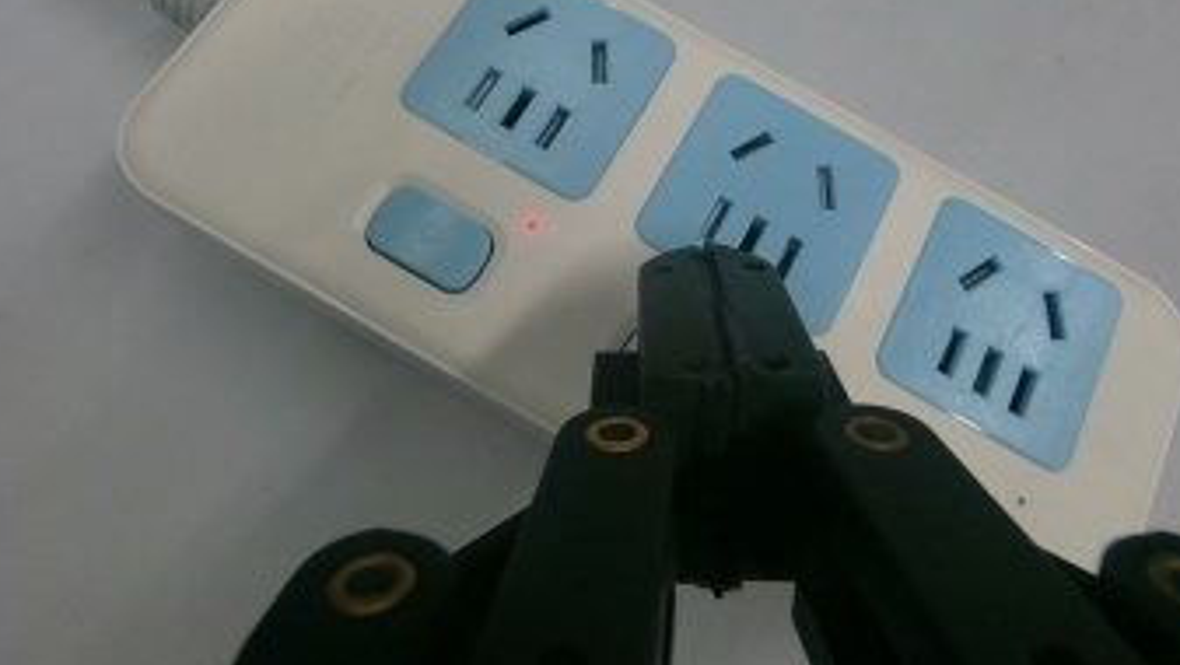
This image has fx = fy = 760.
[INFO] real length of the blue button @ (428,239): 0.018 m.
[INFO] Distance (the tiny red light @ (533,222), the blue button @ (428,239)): 0.016 m.
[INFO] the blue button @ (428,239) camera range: 0.114 m.
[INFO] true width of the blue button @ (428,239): 0.012 m.
